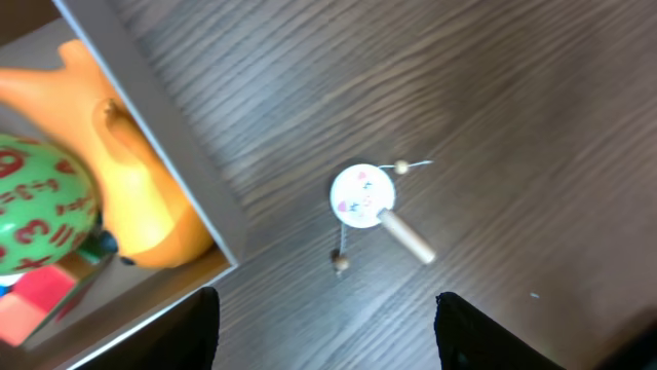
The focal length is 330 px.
(1) What's the distance from my viewpoint to the surface at <178, 95>, in cm? Return JSON.
Solution: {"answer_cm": 23.9}
(2) What's the z-distance of the surface at <638, 263> from the camera, in cm? Return JSON.
Solution: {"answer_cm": 32.8}
(3) Which is closer to where the photo was taken from, the surface at <570, 243> or the surface at <62, 193>? Return JSON.
Solution: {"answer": "surface at <62, 193>"}
(4) I'd like the distance from the camera to the surface at <569, 328>. (Unit: cm) Return JSON.
Solution: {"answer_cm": 32.2}
